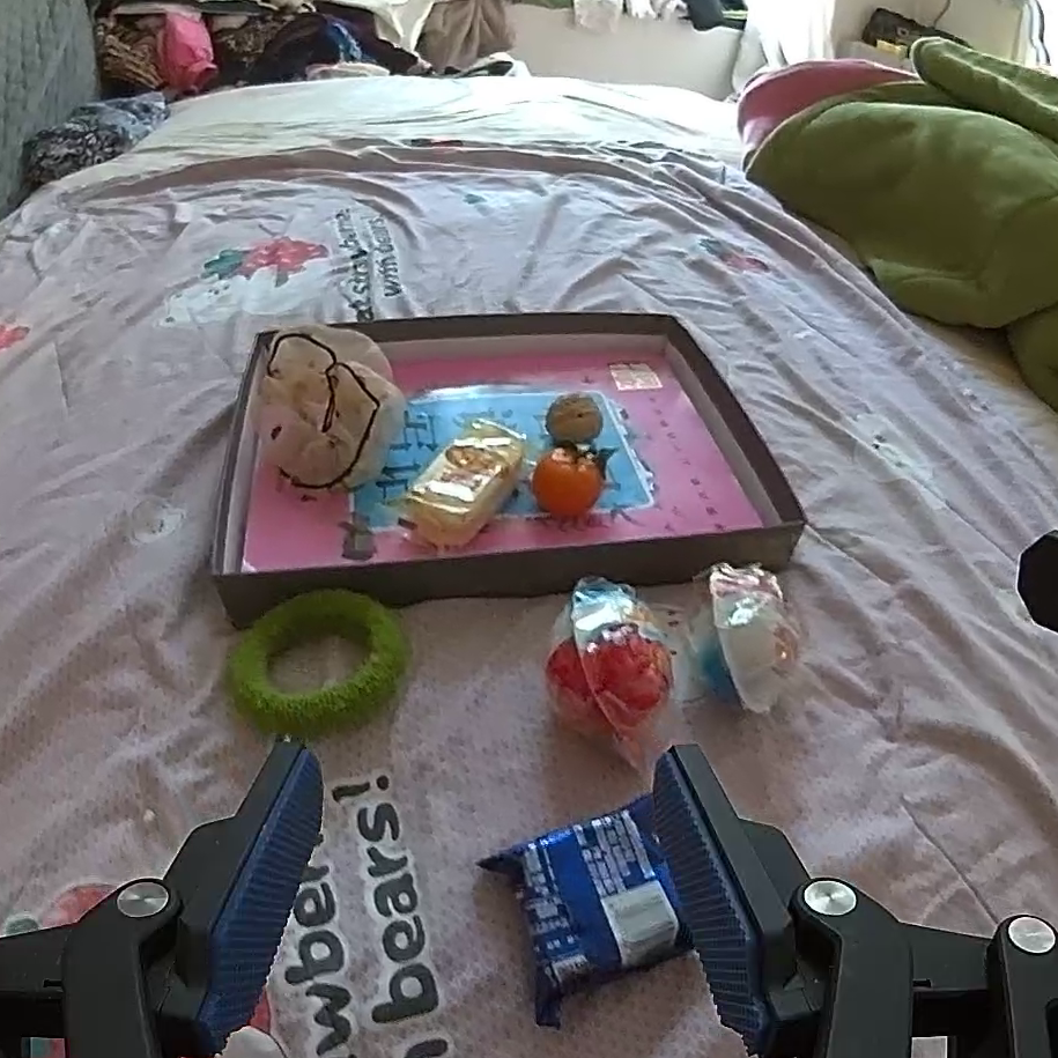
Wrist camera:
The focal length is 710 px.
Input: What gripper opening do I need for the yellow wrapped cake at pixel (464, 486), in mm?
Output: 45 mm wide.
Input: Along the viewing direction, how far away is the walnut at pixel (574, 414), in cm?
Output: Depth: 39.7 cm.
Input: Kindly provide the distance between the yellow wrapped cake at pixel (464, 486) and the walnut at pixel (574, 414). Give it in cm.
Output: approx 8.9 cm
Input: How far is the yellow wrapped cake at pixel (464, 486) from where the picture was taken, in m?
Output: 0.350 m from the camera.
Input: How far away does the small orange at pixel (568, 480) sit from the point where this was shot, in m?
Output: Maybe 0.358 m.
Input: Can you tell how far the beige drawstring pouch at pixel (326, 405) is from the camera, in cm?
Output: Depth: 37.4 cm.
